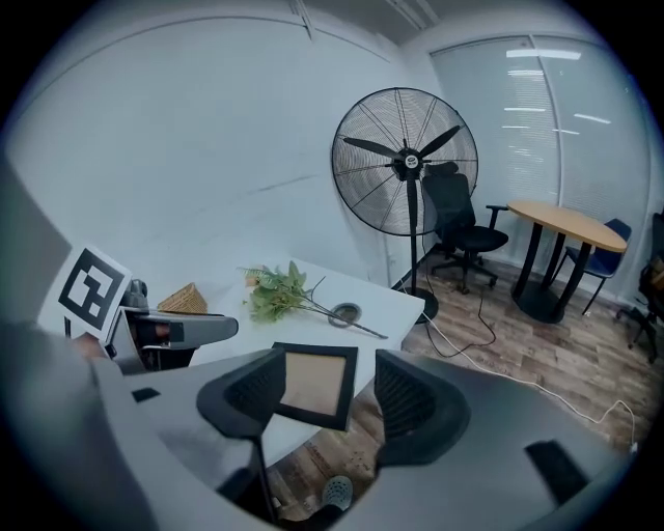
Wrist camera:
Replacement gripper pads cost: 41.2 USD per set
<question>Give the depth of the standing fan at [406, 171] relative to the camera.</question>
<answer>The distance from the camera to the standing fan at [406, 171] comes out to 640 mm.</answer>
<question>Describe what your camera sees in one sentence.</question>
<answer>A wide-angle view past dark gripper fingers shows a white table with a leafy artificial-looking plant stem, a roll of tape and a black-framed item, with a large black fan, chairs and a round wooden-topped table beyond it.</answer>
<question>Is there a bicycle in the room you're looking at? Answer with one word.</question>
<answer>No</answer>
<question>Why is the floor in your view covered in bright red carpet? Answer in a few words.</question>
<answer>It isn't; it's brownish wood-look flooring.</answer>
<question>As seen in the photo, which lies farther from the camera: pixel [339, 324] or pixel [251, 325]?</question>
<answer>Depth comparison of pixel [339, 324] and pixel [251, 325]: the farther is pixel [251, 325].</answer>
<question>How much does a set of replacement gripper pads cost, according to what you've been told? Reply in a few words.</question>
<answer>41.2 USD per set</answer>
